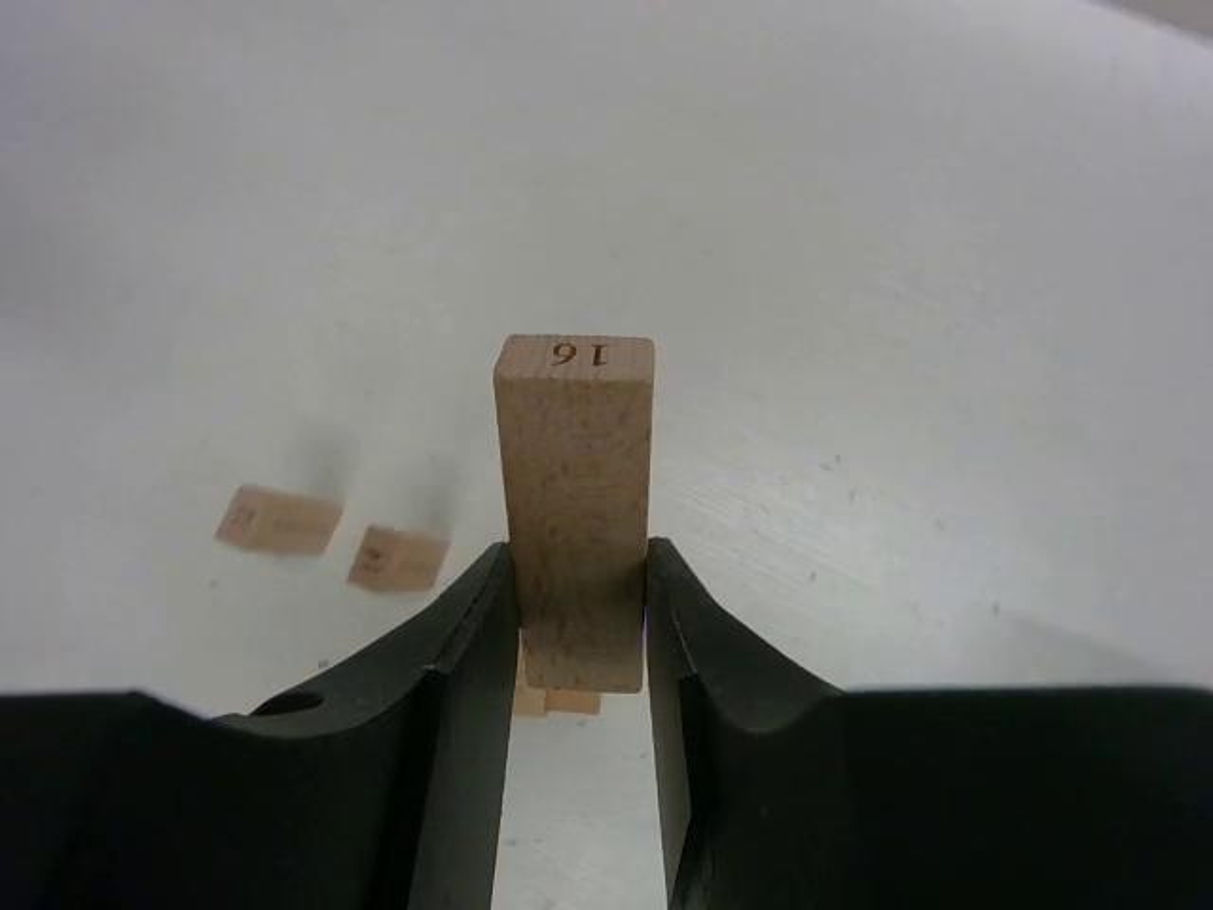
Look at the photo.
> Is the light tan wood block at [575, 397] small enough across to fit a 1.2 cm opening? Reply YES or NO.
NO
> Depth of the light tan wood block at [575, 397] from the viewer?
about 12 cm
